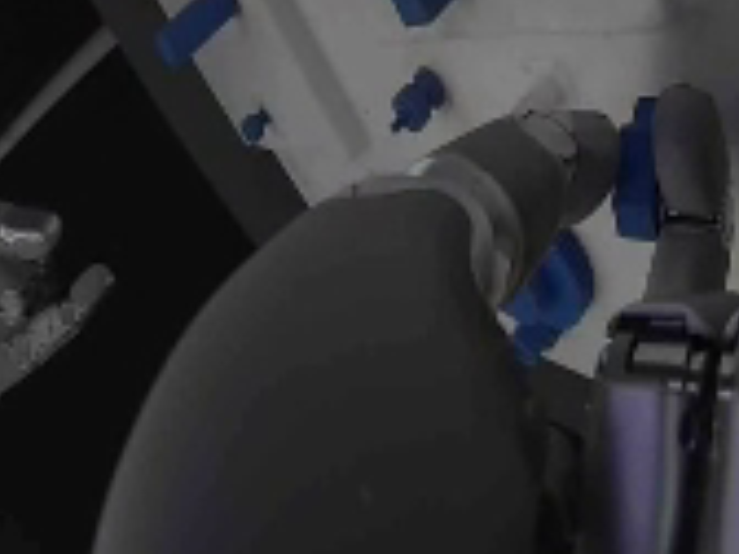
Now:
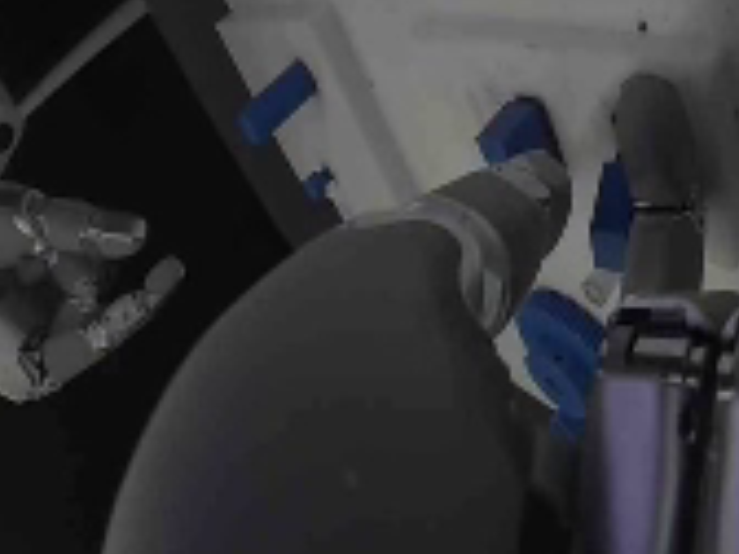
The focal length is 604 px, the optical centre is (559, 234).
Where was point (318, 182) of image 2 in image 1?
[254, 127]
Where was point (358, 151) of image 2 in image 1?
[285, 68]
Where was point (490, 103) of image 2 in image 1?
out of view
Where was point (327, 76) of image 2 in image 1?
out of view
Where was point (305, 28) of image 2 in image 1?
out of view
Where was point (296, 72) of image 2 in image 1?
out of view
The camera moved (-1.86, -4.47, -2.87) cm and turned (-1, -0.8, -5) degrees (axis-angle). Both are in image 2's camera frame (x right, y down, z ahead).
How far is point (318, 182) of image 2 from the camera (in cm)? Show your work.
Match in image 1: (254, 127)
Lens distortion: too large to triangulate
Estimated depth ≈ 34.3 cm
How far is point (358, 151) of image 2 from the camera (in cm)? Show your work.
Match in image 1: (285, 68)
Lens distortion: too large to triangulate
Estimated depth ≈ 29.3 cm
